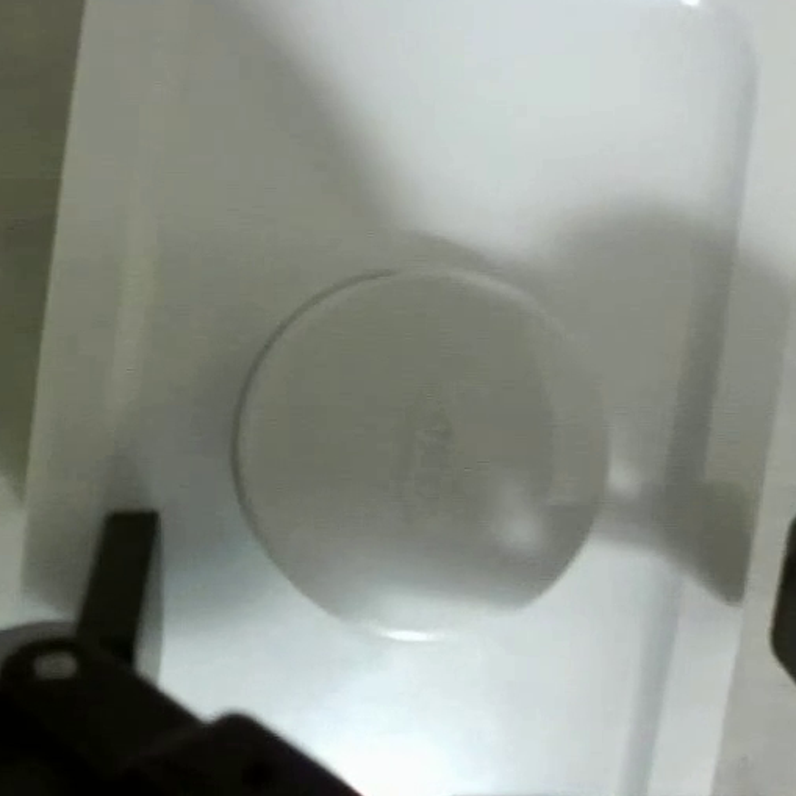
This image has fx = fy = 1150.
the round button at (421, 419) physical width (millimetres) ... 55
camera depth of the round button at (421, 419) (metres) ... 0.170
